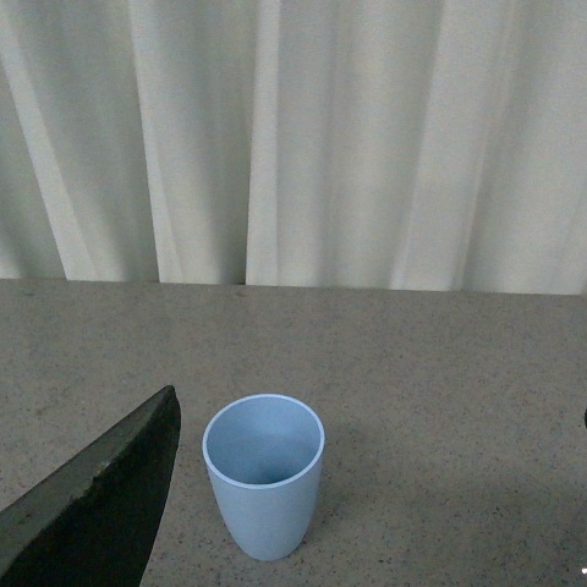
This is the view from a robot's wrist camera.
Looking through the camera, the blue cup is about 365 millimetres away.
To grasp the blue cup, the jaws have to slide left.
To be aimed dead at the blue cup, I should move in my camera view down.
